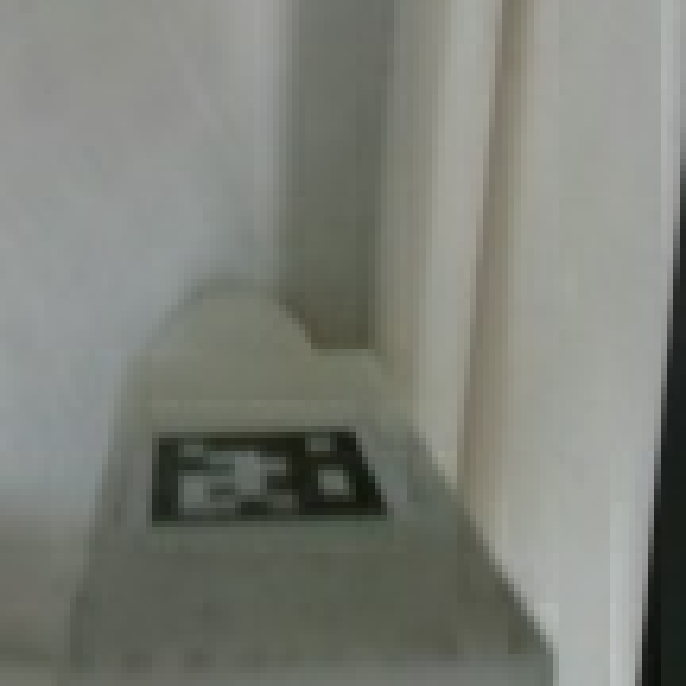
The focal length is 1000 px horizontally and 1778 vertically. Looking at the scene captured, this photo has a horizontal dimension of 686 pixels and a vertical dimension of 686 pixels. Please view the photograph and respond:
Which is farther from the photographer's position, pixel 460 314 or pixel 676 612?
pixel 676 612

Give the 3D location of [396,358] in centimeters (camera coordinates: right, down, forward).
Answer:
(0.7, 0.1, 13.3)

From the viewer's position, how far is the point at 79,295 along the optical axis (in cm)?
14.0

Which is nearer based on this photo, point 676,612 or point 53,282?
point 53,282

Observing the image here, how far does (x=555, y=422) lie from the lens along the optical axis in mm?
128

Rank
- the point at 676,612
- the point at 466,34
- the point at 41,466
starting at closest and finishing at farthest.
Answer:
the point at 466,34 < the point at 41,466 < the point at 676,612

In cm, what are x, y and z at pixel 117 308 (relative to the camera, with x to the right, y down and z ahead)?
(-3.2, -0.3, 14.1)

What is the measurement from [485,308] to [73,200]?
0.189ft

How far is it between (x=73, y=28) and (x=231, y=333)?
0.033m

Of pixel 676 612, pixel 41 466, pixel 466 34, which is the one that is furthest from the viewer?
pixel 676 612

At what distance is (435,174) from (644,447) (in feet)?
0.109

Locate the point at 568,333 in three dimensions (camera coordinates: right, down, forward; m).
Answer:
(0.027, -0.001, 0.127)

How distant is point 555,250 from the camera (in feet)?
0.411

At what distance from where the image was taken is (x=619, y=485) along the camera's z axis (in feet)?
0.427

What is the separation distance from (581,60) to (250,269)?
48mm

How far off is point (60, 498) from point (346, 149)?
0.165 ft

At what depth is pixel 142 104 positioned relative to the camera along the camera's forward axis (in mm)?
139

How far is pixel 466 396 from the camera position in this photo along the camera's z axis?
4.94 inches

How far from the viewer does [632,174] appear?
126 mm

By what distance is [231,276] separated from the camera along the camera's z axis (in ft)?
0.471

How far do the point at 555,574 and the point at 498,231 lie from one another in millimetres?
26

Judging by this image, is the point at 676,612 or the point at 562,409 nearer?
the point at 562,409

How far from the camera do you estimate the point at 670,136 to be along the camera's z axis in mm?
126
